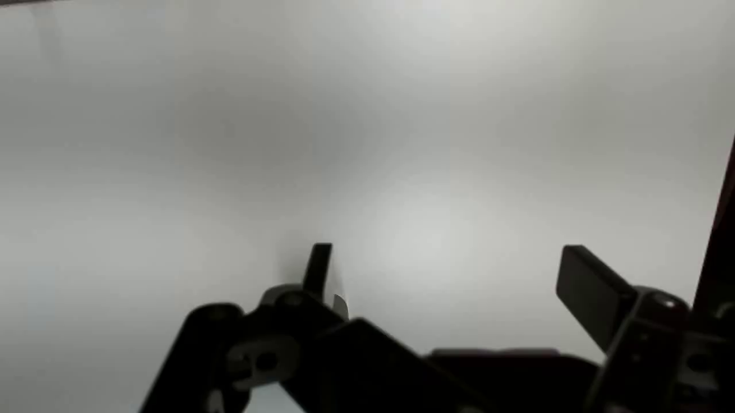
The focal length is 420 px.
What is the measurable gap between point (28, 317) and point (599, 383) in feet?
2.726

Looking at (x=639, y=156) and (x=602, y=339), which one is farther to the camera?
(x=639, y=156)

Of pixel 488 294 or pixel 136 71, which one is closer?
pixel 136 71

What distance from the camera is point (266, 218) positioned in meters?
0.606

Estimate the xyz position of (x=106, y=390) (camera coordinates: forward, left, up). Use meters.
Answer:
(0.727, 0.454, -0.315)

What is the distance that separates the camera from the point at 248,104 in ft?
1.776

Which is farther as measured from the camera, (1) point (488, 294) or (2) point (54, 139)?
(1) point (488, 294)

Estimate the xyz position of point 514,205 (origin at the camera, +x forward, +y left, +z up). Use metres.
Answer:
(0.612, -0.209, 0.004)

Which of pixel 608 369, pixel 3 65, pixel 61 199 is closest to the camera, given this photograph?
pixel 608 369

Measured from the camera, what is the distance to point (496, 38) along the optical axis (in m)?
0.519

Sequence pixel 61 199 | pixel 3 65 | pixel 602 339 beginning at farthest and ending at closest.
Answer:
pixel 61 199
pixel 3 65
pixel 602 339

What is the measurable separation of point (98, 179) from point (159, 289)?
7.30 inches

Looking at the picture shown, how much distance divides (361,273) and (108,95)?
415 mm

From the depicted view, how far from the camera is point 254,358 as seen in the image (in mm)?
112

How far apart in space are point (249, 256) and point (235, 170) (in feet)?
0.448

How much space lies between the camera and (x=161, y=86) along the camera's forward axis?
528 mm

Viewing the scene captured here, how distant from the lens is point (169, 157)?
565mm

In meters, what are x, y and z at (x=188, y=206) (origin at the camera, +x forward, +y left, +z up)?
(0.595, 0.256, 0.003)

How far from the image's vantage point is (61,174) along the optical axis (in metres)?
0.569

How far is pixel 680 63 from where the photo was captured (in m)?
0.538

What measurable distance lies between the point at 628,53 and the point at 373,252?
0.427 meters

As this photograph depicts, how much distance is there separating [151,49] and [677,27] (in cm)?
64.5

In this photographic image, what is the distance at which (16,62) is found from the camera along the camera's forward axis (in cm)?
51.0
